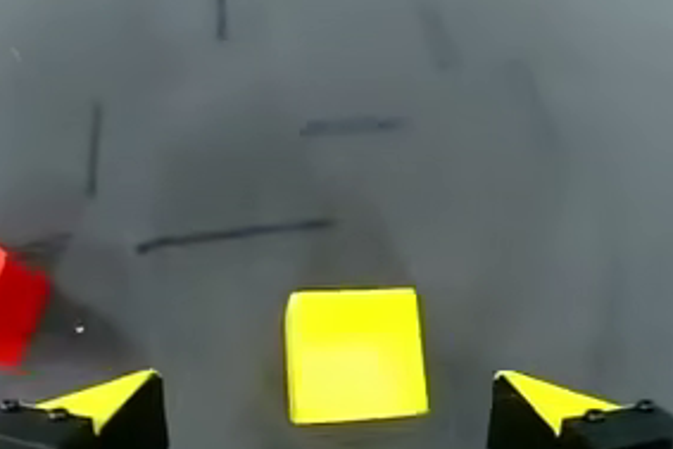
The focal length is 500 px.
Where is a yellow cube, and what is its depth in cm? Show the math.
Position in the image: (348, 338)
Edges: (285, 359), (421, 351)
Span in pixels = √((421 − 285)² + (359 − 351)²) = 136 px
True span ≈ 3.2 cm
Depth = focal length × true span ÷ span in pixels = 500 × 3.2 ÷ 136 = 11.8 cm
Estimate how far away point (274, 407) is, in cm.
12.8
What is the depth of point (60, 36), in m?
0.166
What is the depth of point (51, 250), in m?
0.134
